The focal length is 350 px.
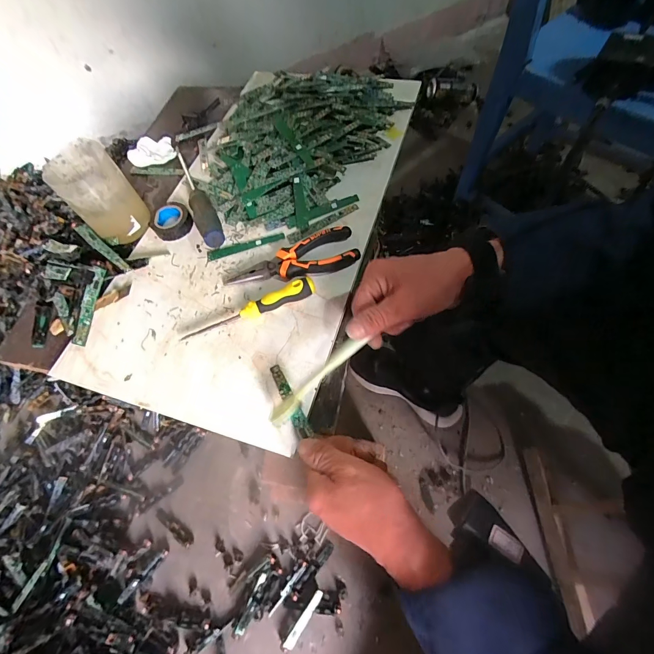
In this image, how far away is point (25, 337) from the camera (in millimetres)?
419

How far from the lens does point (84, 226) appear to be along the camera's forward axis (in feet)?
1.469

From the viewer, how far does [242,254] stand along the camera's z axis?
44.2cm

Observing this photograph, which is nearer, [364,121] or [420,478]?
[364,121]

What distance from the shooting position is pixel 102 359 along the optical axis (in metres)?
0.389

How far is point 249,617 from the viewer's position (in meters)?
0.619

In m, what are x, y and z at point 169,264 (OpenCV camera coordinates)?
(-0.198, -0.078, 0.445)

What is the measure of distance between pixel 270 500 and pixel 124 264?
540mm

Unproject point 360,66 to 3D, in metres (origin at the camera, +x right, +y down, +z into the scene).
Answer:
(0.100, -0.771, 1.046)

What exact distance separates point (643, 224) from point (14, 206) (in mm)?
1419

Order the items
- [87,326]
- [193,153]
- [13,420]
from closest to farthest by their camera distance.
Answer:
[87,326], [193,153], [13,420]

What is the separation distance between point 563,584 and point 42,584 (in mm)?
893

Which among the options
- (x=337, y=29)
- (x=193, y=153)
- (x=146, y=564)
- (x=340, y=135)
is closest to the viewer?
(x=340, y=135)

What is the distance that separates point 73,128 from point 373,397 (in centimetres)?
117.1

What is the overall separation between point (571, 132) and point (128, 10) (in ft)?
3.843

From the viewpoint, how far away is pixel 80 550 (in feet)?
2.126

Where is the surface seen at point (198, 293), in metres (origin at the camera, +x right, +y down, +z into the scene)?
(-0.153, -0.040, 0.421)

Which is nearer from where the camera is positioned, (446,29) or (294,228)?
(294,228)

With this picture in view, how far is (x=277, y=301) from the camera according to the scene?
385mm

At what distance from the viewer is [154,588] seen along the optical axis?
66.3 cm

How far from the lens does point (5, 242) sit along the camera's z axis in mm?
1014

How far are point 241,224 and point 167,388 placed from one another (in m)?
0.224

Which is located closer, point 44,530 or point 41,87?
point 44,530
